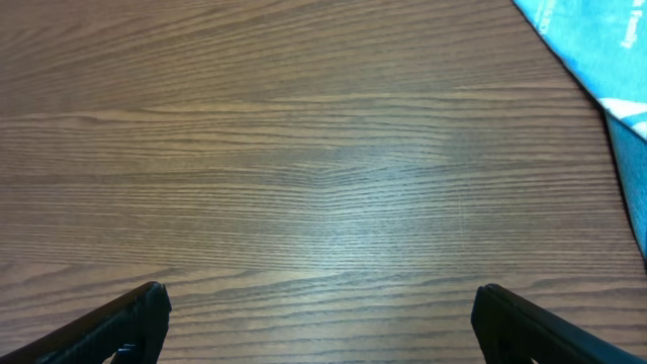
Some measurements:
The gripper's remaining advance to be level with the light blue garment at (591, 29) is 231 mm.
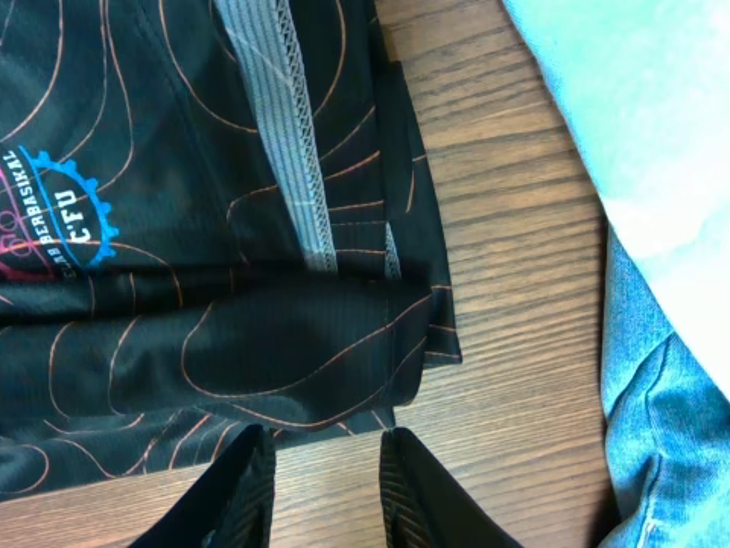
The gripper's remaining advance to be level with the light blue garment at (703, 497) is 72 mm.
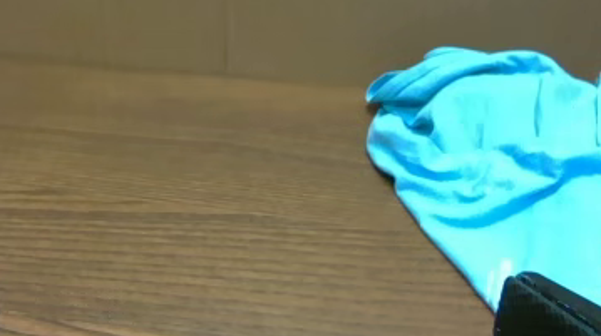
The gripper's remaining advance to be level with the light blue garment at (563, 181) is 256 mm.
